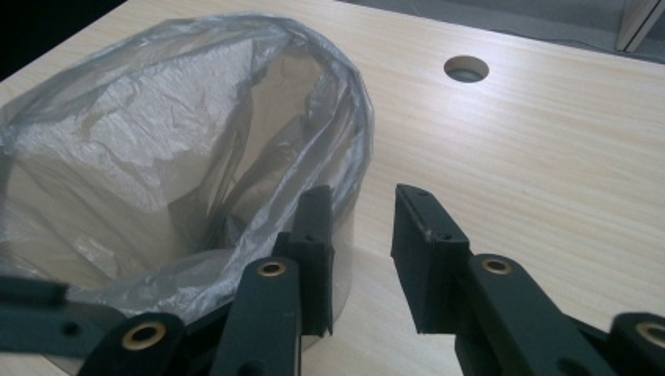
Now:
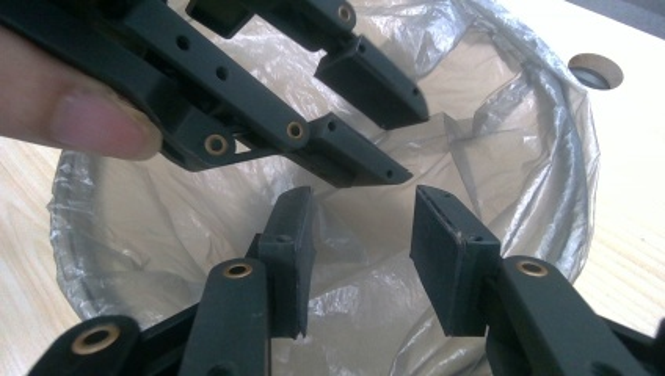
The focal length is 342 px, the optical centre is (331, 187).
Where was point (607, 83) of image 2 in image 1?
[481, 77]
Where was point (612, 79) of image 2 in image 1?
[483, 73]
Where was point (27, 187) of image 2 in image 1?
out of view
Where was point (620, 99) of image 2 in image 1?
[491, 87]
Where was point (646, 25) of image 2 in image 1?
[541, 32]
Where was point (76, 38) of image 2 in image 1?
out of view
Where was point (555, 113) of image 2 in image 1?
[348, 90]
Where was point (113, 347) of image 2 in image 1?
on the gripper
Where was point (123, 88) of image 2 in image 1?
moved
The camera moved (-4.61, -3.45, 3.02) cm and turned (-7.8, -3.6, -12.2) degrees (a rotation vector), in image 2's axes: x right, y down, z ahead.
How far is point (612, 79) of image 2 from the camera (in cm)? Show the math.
In image 1: (483, 73)
Lens distortion: small
Corrected for the turn = (483, 73) rotated by (7.8, 3.6, 12.2) degrees = (546, 55)
Disparity in x = 546 - 612 = -66 px
Pixels from centre = 546 - 331 = 215 px
Depth = (focal length * move right - pixels from centre * move ahead) / disparity = (342 * (-4.61) - 215 * 3.02) / (-66) = (-1576.62 - 649.3) / (-66) = -2225.92 / (-66) = 33.7 cm
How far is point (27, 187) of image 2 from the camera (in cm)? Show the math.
In image 1: out of view, so can't triangulate
Depth by eye ≈ 29.2 cm
